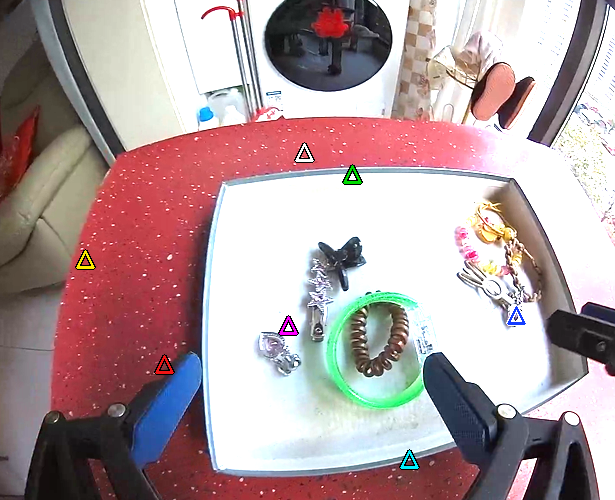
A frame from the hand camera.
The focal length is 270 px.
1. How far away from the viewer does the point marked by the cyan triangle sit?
Approximately 10.2 centimeters.
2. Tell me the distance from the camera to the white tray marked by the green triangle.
Approximately 21.3 centimeters.
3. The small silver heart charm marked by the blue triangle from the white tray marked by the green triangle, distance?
Approximately 18.0 centimeters.
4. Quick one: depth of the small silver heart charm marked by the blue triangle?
Approximately 16.3 centimeters.
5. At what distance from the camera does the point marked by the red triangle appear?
Approximately 16.7 centimeters.
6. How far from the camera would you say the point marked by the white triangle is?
Approximately 27.9 centimeters.
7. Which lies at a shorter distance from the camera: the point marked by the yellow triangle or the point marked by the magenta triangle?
The point marked by the magenta triangle.
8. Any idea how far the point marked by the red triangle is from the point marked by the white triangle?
Approximately 24.3 centimeters.
